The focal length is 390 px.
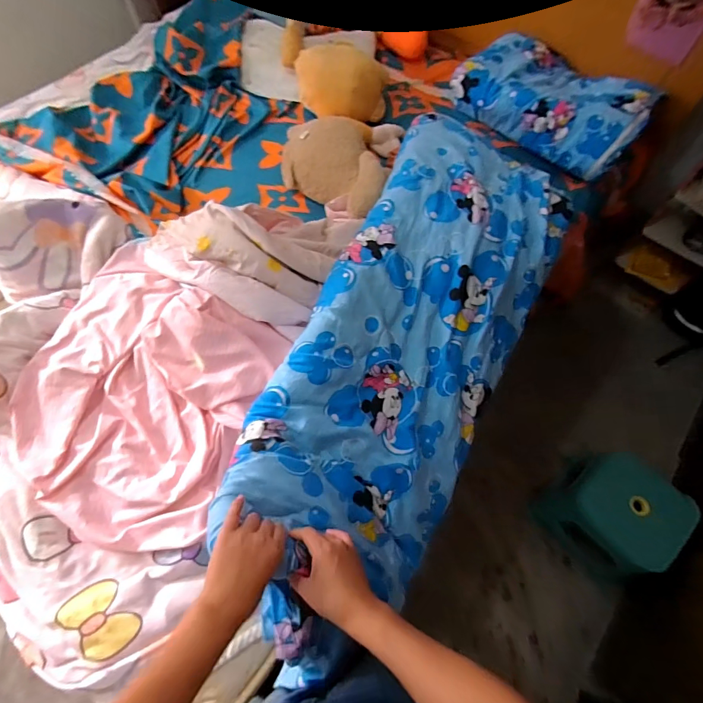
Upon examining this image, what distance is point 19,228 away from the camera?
0.926 metres

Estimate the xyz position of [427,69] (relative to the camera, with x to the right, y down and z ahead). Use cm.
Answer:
(29.5, -109.1, 149.8)

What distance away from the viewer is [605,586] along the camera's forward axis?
120.0cm

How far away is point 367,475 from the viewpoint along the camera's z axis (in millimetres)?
749

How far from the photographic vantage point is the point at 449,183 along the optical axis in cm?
93.3

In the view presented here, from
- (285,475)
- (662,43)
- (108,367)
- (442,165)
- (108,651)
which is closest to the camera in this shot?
(285,475)

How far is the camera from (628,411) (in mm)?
1569

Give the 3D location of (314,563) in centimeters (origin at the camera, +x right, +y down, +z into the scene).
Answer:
(-4.3, 25.0, 45.7)

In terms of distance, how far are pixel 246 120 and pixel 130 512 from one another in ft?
4.241

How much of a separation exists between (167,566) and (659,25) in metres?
1.870

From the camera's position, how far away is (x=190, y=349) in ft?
2.585

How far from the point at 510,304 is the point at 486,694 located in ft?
2.408

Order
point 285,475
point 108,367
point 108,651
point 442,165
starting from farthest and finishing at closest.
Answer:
point 442,165, point 108,367, point 108,651, point 285,475

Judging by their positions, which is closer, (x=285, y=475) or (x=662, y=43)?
(x=285, y=475)

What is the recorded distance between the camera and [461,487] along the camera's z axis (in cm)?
129.9

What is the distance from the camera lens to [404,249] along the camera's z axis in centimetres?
86.0

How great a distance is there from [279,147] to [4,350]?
94.6 centimetres

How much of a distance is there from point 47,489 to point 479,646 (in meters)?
1.209

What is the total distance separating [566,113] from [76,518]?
1.596m

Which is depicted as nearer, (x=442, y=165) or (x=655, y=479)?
(x=442, y=165)

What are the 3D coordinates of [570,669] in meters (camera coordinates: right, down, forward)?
(0.632, 0.915, 1.115)

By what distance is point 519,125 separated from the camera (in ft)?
4.031

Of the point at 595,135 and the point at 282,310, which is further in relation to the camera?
the point at 595,135
